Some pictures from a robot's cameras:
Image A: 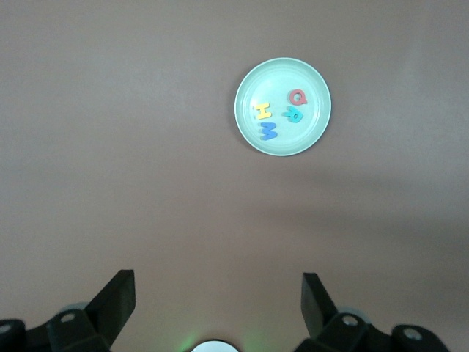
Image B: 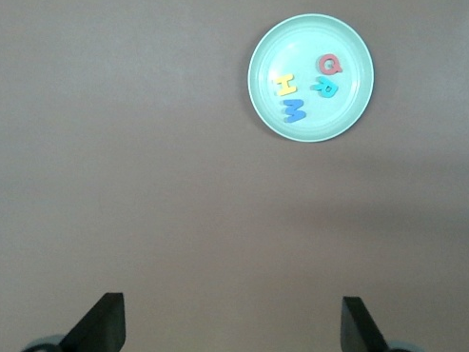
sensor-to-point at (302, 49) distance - 59 cm
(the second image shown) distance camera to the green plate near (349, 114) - 59 cm
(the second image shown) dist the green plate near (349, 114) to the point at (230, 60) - 22 cm
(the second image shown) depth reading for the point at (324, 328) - 69 cm
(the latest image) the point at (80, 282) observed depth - 72 cm
